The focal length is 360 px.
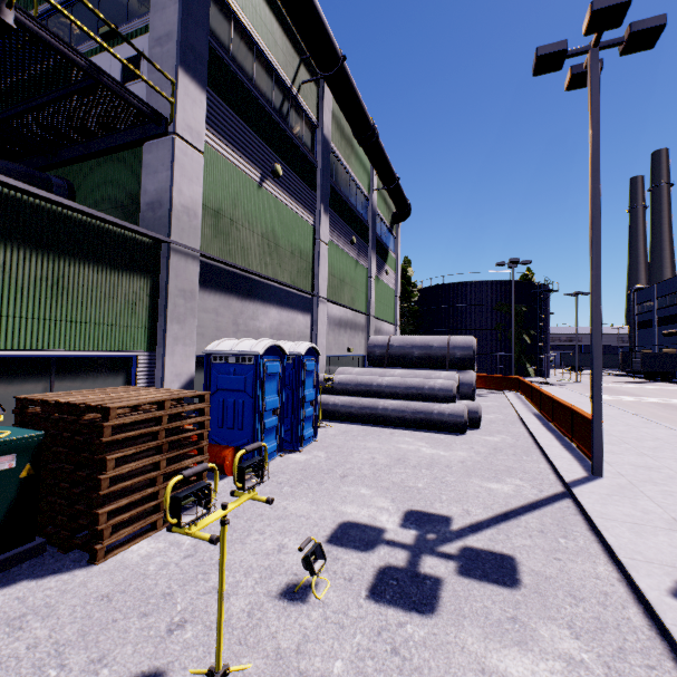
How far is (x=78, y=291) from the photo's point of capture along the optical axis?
20.7 feet

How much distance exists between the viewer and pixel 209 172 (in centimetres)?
933

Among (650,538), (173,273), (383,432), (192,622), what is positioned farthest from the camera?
(383,432)

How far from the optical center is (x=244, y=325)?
10.9 meters

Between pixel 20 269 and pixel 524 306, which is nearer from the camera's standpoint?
pixel 20 269

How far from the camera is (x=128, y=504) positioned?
5.15 meters

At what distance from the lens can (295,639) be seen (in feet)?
11.1

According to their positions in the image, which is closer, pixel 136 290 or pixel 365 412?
pixel 136 290

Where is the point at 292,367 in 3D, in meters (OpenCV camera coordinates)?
(-1.26, 0.79, 9.77)

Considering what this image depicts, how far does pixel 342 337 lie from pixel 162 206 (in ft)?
39.2

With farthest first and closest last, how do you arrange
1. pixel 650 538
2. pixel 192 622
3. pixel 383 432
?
pixel 383 432, pixel 650 538, pixel 192 622

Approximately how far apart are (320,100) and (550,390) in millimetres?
25363

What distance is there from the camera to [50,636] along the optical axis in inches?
131

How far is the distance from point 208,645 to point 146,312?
6236mm

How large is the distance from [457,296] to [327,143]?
114 ft

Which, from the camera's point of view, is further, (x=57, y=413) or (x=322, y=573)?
(x=57, y=413)

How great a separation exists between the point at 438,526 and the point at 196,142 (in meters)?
9.72

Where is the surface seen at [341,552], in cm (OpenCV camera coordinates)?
(4, 291, 488)

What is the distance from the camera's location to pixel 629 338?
66.1 metres

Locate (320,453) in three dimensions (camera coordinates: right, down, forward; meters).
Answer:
(-0.49, 3.07, 9.58)

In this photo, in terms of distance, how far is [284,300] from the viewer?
13108 mm

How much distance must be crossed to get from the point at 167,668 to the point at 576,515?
21.0 feet

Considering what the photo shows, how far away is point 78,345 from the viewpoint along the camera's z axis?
20.7 feet
